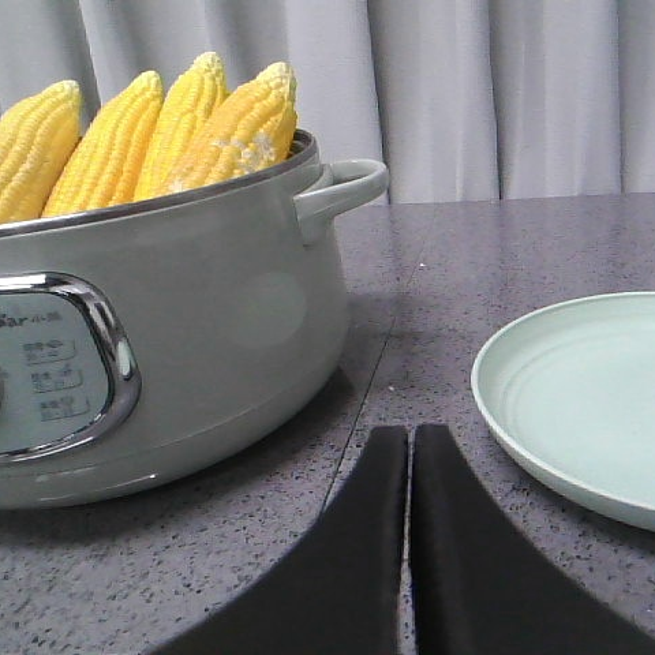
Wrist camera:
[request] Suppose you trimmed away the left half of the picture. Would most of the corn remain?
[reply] no
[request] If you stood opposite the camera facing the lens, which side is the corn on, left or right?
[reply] right
